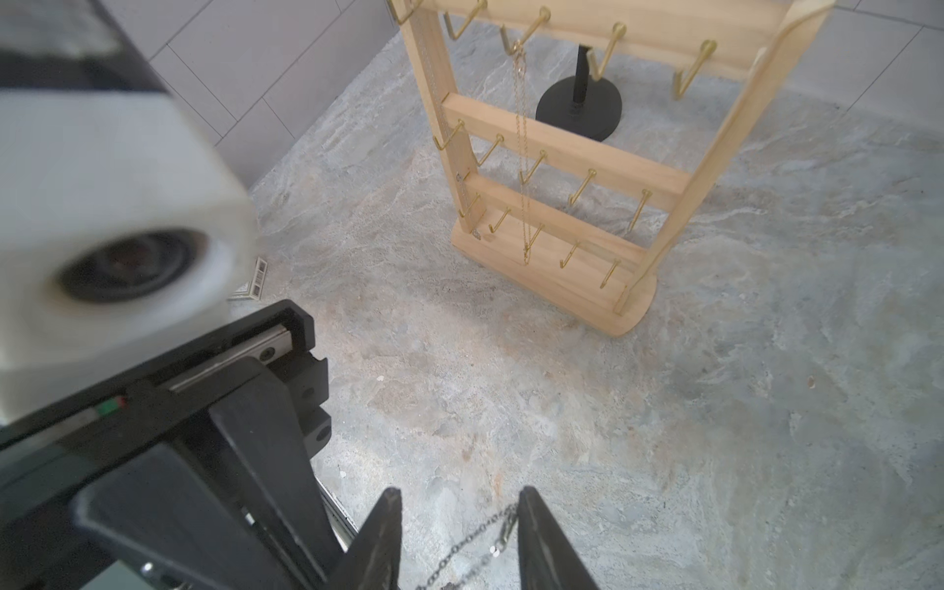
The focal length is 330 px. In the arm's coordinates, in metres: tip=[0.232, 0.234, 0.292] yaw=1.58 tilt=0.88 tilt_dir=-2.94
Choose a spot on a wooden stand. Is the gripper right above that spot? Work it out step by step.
Wooden stand: pixel (742, 40)
Going straight down, the gripper lands at: (518, 473)
Error right in the image ≈ 0.118 m
Error up in the image ≈ 0.160 m
Image right, in the arm's axes = (cos(yaw), sin(yaw)) = (cos(1.58), sin(1.58)) = (-0.009, 1.000)
Image up, in the arm's axes = (-sin(yaw), cos(yaw)) = (-1.000, -0.009)
Move = error right × image right + error up × image up = 0.118 × (-0.009, 1.000) + 0.160 × (-1.000, -0.009) = (-0.161, 0.117) m
Goal = tip + move = (0.232, 0.234) + (-0.161, 0.117) = (0.071, 0.351) m
Distance to move = √((-0.161)² + 0.117²) = 0.199 m
Lined up (within 0.02 m)? 0.199 ≥ 0.02, so no
